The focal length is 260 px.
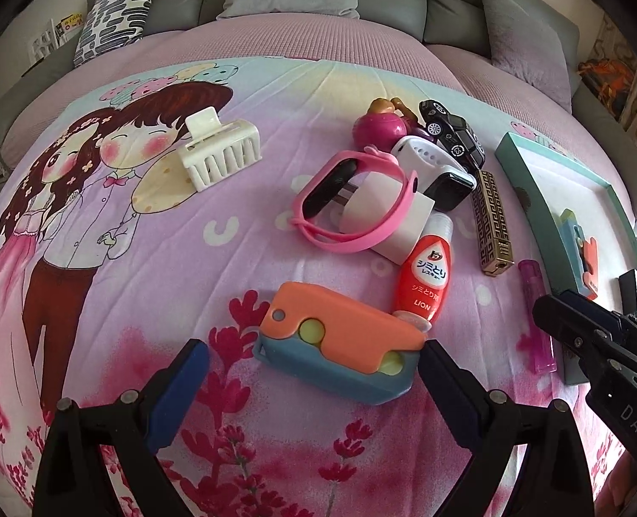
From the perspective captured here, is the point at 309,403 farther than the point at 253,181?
No

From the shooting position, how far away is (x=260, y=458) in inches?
3.47

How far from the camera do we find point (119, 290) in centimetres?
11.8

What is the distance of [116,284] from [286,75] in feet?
0.86

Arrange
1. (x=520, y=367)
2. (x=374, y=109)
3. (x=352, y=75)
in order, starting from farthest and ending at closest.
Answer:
(x=352, y=75) > (x=374, y=109) > (x=520, y=367)

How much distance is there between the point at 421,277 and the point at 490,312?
5.9 cm

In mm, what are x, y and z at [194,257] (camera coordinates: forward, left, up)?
(133, 69, 1)

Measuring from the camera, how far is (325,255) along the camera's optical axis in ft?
0.46

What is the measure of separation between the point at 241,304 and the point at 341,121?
16.8cm

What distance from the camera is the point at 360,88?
0.764ft

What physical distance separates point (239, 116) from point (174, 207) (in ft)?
0.33

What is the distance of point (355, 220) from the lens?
13.3 centimetres

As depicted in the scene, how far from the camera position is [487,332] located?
0.411 feet

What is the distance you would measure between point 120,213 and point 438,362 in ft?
0.68

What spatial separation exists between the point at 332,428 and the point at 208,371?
63 millimetres

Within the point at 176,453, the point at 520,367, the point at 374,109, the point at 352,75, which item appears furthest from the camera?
the point at 352,75

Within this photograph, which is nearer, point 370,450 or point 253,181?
point 370,450

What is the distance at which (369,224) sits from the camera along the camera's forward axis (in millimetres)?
131

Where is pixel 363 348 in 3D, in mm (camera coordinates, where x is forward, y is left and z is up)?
(99, -18, -36)

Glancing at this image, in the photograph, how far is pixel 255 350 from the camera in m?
0.10

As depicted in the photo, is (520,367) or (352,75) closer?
(520,367)

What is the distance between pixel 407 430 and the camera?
9.9cm

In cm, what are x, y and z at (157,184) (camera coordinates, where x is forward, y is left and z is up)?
(15.8, 11.6, 5.5)
